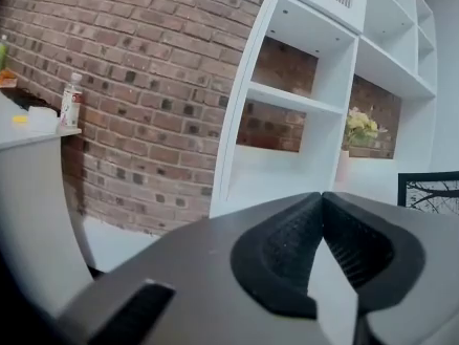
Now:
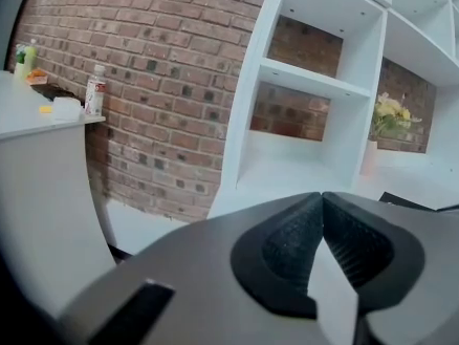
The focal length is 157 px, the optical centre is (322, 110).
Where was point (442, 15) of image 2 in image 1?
[408, 36]
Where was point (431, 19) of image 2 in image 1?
[397, 40]
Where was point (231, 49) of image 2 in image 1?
[211, 64]
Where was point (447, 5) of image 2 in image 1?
[413, 27]
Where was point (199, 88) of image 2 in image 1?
[179, 102]
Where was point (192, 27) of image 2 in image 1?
[173, 40]
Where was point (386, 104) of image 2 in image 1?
[356, 117]
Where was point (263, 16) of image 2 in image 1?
[252, 40]
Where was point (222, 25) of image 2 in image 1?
[203, 40]
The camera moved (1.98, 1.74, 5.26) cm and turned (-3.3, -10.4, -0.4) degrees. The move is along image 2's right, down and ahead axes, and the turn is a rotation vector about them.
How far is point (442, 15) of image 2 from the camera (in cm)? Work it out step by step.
Match in image 1: (408, 36)
Lens distortion: too large to triangulate
Estimated depth ≈ 56.7 cm
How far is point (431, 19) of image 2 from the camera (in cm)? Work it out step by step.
Match in image 1: (397, 40)
Lens distortion: too large to triangulate
Estimated depth ≈ 62.7 cm
